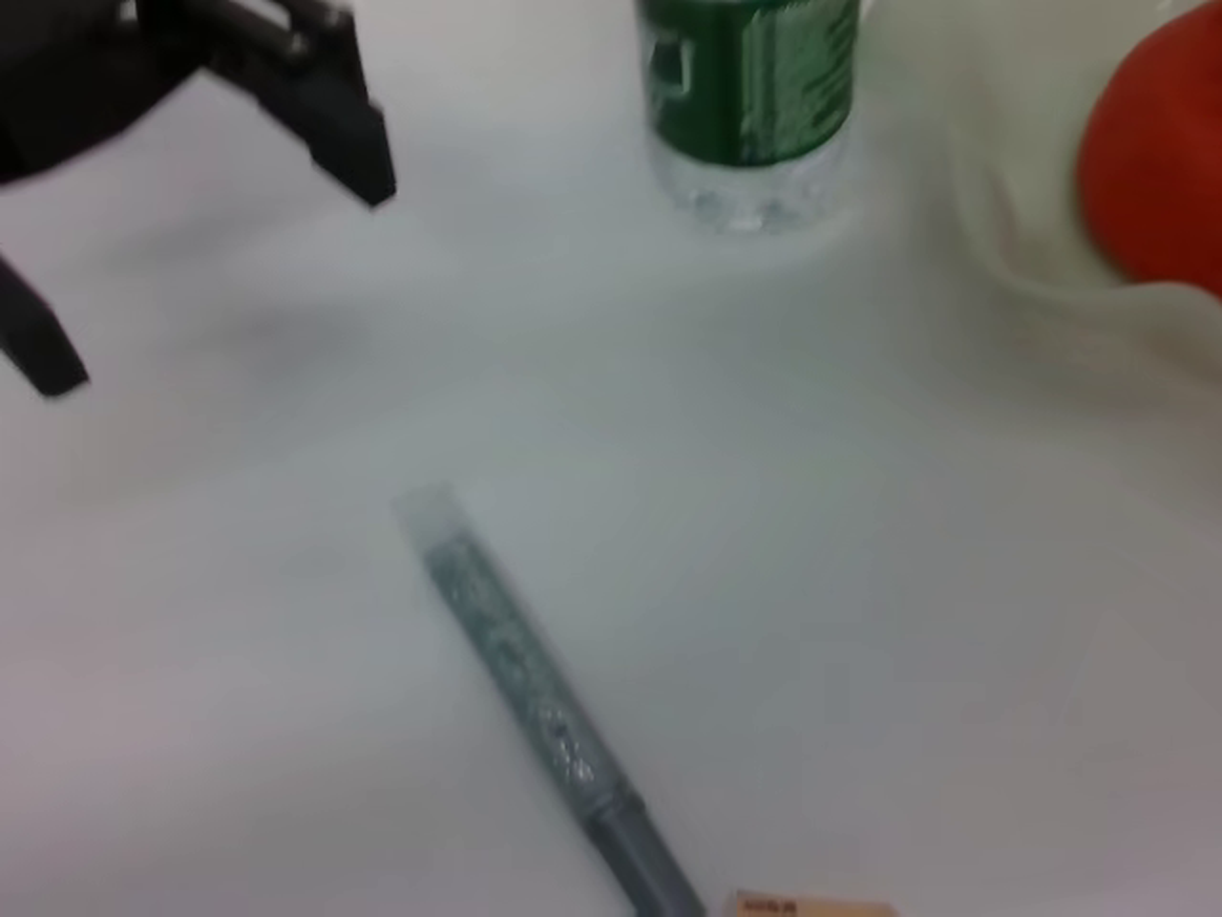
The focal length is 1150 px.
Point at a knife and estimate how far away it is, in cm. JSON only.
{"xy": [545, 717], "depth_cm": 25.7}
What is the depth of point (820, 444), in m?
0.298
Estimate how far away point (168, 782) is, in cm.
26.5
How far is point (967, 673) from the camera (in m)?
0.262
